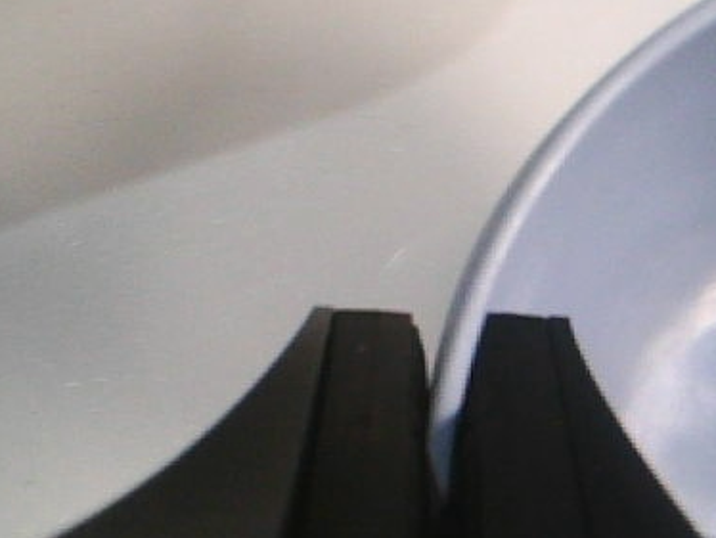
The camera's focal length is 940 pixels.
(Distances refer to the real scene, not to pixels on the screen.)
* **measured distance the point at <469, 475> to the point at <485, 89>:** 21 cm
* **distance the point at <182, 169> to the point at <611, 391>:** 16 cm
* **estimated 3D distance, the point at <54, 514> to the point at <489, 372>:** 21 cm
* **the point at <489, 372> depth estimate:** 10 cm
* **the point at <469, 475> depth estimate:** 9 cm
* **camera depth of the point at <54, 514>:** 28 cm
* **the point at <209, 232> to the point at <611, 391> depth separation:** 12 cm
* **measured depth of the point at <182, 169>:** 28 cm
